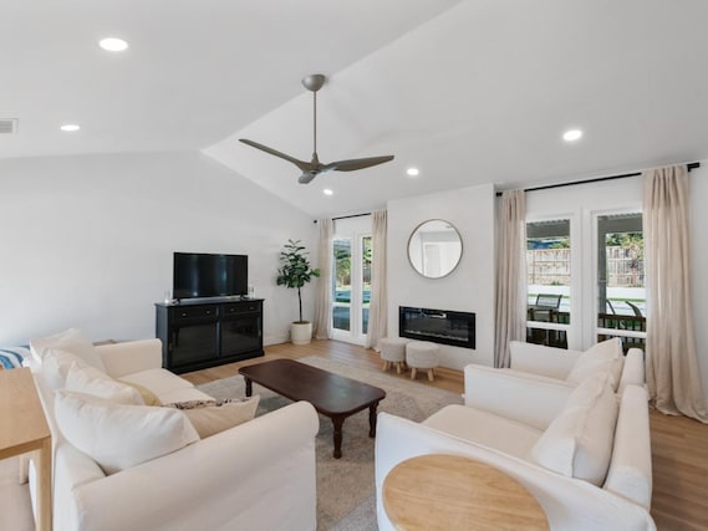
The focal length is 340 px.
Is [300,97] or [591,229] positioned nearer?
[300,97]

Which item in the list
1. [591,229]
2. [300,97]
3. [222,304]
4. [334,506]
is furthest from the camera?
[222,304]

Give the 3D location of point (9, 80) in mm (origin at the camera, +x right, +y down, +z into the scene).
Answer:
(-2079, -1118, 2012)

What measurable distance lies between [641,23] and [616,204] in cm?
216

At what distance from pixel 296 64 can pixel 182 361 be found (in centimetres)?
385

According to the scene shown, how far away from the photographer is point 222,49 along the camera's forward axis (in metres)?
2.17

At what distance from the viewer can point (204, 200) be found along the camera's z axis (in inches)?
204

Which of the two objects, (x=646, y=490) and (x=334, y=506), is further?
(x=334, y=506)

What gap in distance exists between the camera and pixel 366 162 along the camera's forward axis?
2894 millimetres

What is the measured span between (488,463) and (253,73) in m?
2.92

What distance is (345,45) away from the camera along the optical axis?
7.89ft

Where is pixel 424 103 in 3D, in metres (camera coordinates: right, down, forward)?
(0.64, -1.48, 3.10)

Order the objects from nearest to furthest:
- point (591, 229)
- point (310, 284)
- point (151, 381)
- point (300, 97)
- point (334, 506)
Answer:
1. point (334, 506)
2. point (151, 381)
3. point (300, 97)
4. point (591, 229)
5. point (310, 284)

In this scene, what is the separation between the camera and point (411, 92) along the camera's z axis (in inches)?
117

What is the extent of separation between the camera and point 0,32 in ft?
5.26

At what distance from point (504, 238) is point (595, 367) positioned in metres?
2.37

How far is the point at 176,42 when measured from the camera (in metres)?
2.00

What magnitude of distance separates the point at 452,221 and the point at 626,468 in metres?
3.81

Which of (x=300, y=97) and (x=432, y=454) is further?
(x=300, y=97)

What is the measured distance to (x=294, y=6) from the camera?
1.87m

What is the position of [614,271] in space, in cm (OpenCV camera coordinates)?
(289, 7, 380)

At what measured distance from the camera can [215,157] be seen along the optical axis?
522 cm

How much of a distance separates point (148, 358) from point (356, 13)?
10.6 feet
